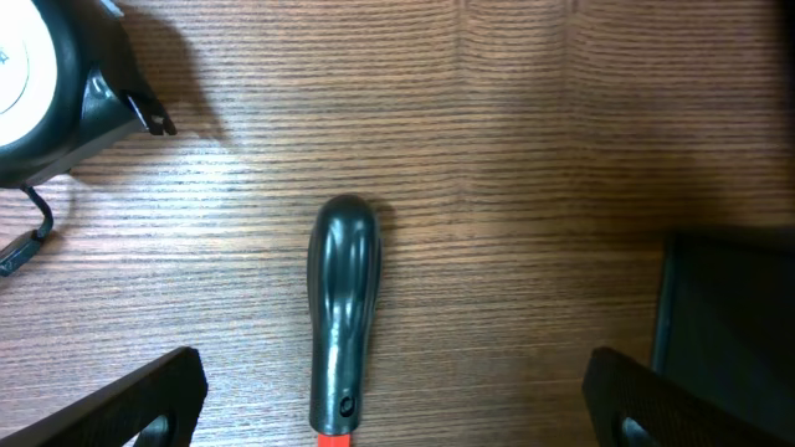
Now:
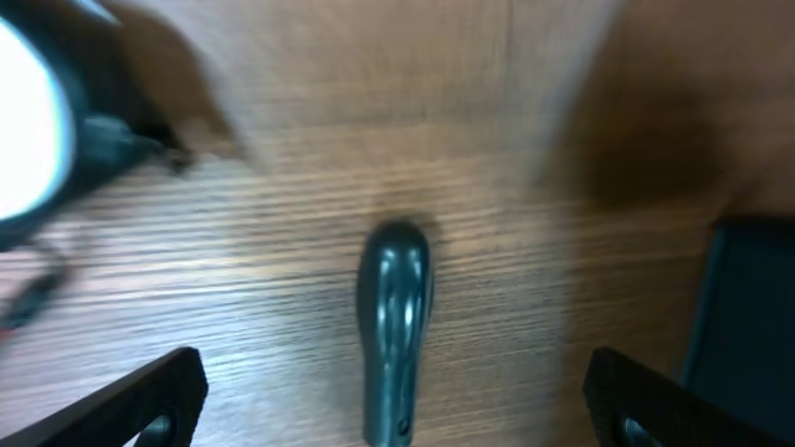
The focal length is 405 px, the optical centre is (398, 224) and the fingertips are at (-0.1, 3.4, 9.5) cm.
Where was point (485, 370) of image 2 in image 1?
[440, 365]
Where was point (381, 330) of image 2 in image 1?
[327, 302]
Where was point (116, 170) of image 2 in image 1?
[106, 124]
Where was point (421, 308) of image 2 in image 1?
[366, 280]
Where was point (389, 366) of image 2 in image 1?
[334, 339]
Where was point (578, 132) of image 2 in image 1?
[525, 129]
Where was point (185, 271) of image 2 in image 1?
[160, 237]
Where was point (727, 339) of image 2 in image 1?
[688, 344]
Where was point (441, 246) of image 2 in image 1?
[394, 231]
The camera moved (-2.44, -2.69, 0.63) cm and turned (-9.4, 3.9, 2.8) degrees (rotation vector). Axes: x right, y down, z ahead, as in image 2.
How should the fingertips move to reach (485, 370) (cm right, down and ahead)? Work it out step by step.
Match in image 1: (440, 365)
Lens distortion: small
Corrected for the turn = (440, 365) rotated by (9.4, -3.9, -2.8) degrees = (416, 292)
Parallax in y = 292 - 370 = -78 px
Pixels from centre = 292 - 224 = 68 px
Depth = (focal length * move down - pixels from centre * move ahead) / parallax = (405 * (-2.69) - 68 * 0.63) / (-78) = (-1089.45 - 42.84) / (-78) = -1132.29 / (-78) = 14.5 cm
Right of the camera = (x - centre x) * depth / focal length = (485 - 398) * 14.5 / 405 = 3.1 cm
Down from the camera = (y - centre y) * depth / focal length = (370 - 224) * 14.5 / 405 = 5.2 cm
Offset = (right, down, depth) - fingertips = (3.1, 5.2, 14.5) - (-0.1, 3.4, 9.5) = (3.2, 1.8, 5.0) cm
If I closed now, would that point be between the fingertips? no
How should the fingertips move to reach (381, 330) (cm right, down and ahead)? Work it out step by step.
Match in image 1: (327, 302)
Lens distortion: small
Corrected for the turn = (327, 302) rotated by (9.4, -3.9, -2.8) degrees = (302, 239)
Parallax in y = 239 - 330 = -91 px
Pixels from centre = 239 - 224 = 15 px
Depth = (focal length * move down - pixels from centre * move ahead) / parallax = (405 * (-2.69) - 15 * 0.63) / (-91) = (-1089.45 - 9.45) / (-91) = -1098.9 / (-91) = 12.1 cm
Right of the camera = (x - centre x) * depth / focal length = (381 - 398) * 12.1 / 405 = -0.5 cm
Down from the camera = (y - centre y) * depth / focal length = (330 - 224) * 12.1 / 405 = 3.2 cm
Offset = (right, down, depth) - fingertips = (-0.5, 3.2, 12.1) - (-0.1, 3.4, 9.5) = (-0.4, -0.2, 2.6) cm
If I closed now, would that point be between the fingertips? no
